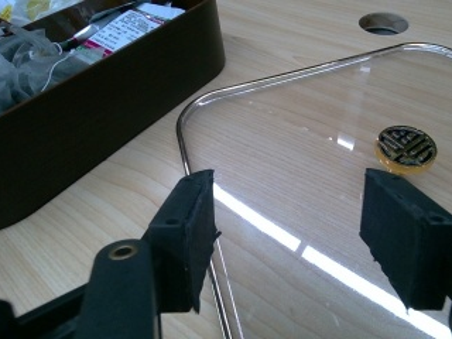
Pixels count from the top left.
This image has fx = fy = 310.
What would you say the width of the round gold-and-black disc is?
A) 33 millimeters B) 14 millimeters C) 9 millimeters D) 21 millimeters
A

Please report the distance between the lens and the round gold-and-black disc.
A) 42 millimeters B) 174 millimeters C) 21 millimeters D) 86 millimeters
B

